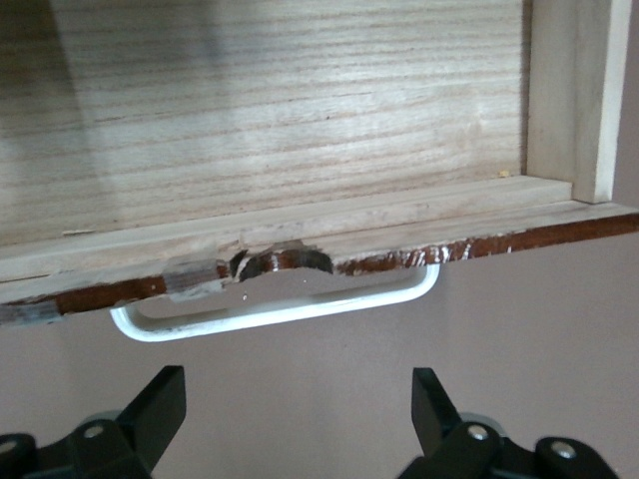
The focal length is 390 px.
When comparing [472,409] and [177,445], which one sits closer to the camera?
[177,445]

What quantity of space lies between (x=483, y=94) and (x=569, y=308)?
0.29 metres

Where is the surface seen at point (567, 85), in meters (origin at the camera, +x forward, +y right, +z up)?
(0.187, 0.120, 0.077)

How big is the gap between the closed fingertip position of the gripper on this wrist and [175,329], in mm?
71

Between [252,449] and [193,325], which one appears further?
[252,449]

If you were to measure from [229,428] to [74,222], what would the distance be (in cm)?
25.5

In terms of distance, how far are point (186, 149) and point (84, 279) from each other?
0.270 ft

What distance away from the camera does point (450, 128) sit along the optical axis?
21.4cm

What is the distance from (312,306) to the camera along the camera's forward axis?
197 mm

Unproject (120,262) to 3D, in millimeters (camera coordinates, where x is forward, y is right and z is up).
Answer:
(169, -89, -8)

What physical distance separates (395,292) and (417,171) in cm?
7.0

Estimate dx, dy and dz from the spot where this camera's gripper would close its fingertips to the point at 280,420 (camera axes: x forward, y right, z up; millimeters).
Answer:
(209, -31, -109)

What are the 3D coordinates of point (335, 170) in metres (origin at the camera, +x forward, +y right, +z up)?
(0.211, 0.007, 0.040)

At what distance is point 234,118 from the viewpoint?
0.20 metres

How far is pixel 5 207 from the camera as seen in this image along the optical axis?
19.5 cm

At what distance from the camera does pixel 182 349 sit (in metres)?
0.34

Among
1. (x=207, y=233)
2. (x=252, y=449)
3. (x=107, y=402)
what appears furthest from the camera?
(x=252, y=449)

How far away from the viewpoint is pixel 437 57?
0.670ft

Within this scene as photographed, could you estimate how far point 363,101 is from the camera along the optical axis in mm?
205

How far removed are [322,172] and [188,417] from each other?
28.0cm

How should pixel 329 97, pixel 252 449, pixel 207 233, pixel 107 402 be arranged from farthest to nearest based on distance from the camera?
pixel 252 449
pixel 107 402
pixel 329 97
pixel 207 233

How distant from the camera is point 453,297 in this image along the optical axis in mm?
371

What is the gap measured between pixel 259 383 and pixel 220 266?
24.5 cm

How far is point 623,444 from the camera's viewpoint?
0.44m

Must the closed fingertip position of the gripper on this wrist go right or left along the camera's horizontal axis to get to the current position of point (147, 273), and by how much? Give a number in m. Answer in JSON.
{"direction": "left", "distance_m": 0.057}

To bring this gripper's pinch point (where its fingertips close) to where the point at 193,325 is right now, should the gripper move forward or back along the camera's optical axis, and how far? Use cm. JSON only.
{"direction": "forward", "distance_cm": 2.6}
